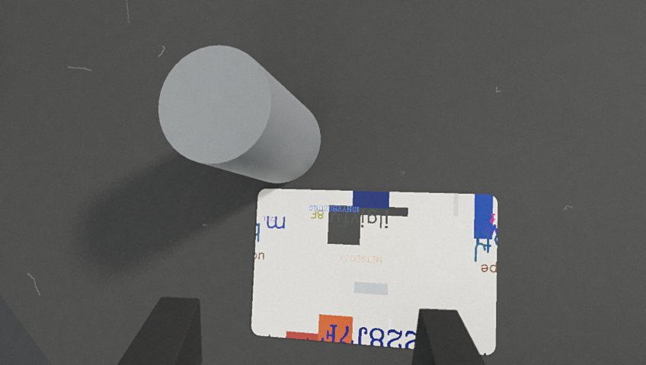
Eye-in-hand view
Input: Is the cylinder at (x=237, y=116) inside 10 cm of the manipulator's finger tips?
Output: Yes.
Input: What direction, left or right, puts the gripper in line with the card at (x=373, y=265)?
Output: right
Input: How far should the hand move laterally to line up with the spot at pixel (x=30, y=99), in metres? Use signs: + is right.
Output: -0.121
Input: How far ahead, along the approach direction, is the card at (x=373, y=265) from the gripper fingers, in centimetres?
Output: 6.9
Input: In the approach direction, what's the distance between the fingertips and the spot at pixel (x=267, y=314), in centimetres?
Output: 6.9
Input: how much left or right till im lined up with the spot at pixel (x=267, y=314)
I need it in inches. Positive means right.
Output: -0.7
